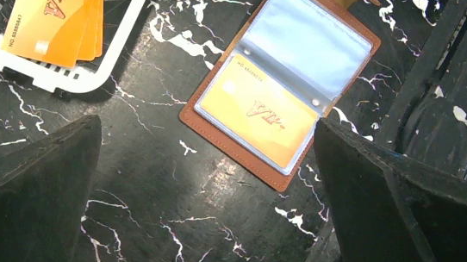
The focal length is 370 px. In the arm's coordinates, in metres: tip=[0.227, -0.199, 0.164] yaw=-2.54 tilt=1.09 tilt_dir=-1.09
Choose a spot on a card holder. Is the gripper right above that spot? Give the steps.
Card holder: at (300, 51)
Spot straight below the gripper: (165, 140)
Gap right in the image ≈ 0.106 m
Gap up in the image ≈ 0.073 m
Image right, in the arm's axes = (cos(yaw), sin(yaw)) = (cos(-2.54), sin(-2.54)) = (-0.824, -0.566)
Image up, in the arm's axes = (-sin(yaw), cos(yaw)) = (0.566, -0.824)
Move = gap right × image right + gap up × image up = 0.106 × (-0.824, -0.566) + 0.073 × (0.566, -0.824) = (-0.046, -0.120) m
Target = tip + move = (0.227, -0.199) + (-0.046, -0.120) = (0.181, -0.319) m
Distance to move = √((-0.046)² + (-0.120)²) = 0.129 m
Lined up (within 0.02 m)? 0.129 ≥ 0.02, so no
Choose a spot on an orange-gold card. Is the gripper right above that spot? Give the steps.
Orange-gold card: at (246, 103)
Spot straight below the gripper: (165, 140)
Gap right in the image ≈ 0.062 m
Gap up in the image ≈ 0.029 m
Image right, in the arm's axes = (cos(yaw), sin(yaw)) = (cos(-2.54), sin(-2.54)) = (-0.824, -0.566)
Image up, in the arm's axes = (-sin(yaw), cos(yaw)) = (0.566, -0.824)
Move = gap right × image right + gap up × image up = 0.062 × (-0.824, -0.566) + 0.029 × (0.566, -0.824) = (-0.035, -0.059) m
Target = tip + move = (0.227, -0.199) + (-0.035, -0.059) = (0.192, -0.258) m
Distance to move = √((-0.035)² + (-0.059)²) = 0.069 m
Lined up (within 0.02 m)? 0.069 ≥ 0.02, so no
